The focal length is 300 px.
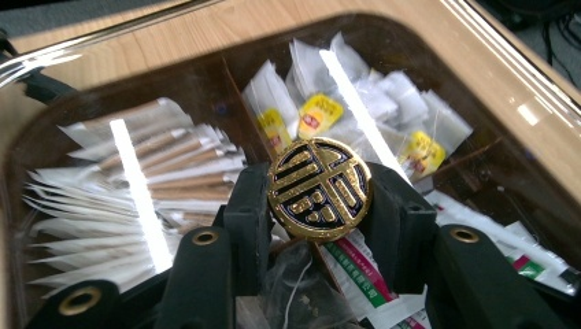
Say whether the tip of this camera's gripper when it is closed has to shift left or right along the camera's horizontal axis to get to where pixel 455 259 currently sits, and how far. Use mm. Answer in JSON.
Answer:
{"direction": "right", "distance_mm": 25}

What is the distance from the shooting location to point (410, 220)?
0.232 ft

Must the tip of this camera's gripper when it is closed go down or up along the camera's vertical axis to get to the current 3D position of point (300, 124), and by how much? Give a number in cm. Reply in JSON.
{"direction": "up", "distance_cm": 3.2}

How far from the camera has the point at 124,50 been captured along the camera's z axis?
273 millimetres

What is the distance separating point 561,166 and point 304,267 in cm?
22.8

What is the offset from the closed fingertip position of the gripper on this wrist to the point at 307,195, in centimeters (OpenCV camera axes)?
(-0.4, 0.3, -2.3)

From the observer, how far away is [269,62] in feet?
0.66

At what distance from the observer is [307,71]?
0.20 m

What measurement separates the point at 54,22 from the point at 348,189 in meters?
1.51

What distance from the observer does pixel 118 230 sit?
0.14 m

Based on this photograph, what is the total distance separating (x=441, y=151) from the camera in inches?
7.42

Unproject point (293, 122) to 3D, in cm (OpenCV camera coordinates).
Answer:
(0.2, -2.6, 18.5)

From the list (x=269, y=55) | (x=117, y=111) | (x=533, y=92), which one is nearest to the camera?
(x=117, y=111)

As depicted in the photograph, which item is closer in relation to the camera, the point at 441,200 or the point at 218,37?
the point at 441,200

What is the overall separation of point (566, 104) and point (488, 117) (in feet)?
0.51

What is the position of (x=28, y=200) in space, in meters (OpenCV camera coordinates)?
(-0.130, 0.018, 0.146)

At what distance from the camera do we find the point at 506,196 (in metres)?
0.18

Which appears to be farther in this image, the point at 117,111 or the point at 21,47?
the point at 21,47

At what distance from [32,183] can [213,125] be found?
0.342 feet

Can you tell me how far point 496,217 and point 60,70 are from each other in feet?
1.17

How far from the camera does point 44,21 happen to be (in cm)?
114.7

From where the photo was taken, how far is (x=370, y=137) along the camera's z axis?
0.17 m

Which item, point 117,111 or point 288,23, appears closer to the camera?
point 117,111

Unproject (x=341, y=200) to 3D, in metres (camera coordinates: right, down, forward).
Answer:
(0.015, 0.011, 0.088)

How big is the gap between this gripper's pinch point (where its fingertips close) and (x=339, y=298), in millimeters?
56

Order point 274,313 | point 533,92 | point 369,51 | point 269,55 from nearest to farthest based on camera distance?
1. point 274,313
2. point 269,55
3. point 369,51
4. point 533,92

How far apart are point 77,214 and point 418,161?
0.18 m
